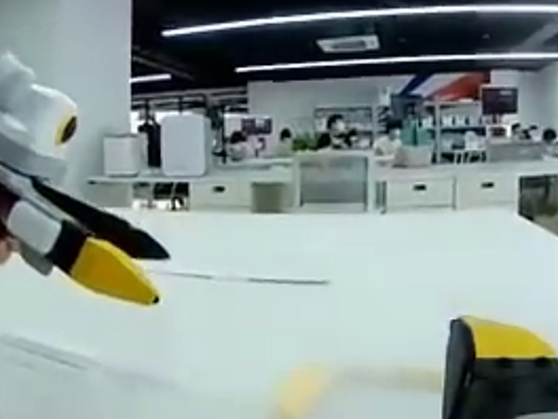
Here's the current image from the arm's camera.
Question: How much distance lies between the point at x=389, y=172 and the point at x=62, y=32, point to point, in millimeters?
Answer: 2559 millimeters.

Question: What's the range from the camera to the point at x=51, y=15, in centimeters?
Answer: 286.8 centimeters.

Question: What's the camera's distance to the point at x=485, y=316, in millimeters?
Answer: 473 millimeters.

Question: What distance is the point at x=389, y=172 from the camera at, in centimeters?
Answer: 276.9 centimeters.

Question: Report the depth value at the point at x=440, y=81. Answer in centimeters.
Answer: 536.8 centimeters.

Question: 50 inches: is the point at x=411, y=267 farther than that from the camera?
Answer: Nope.

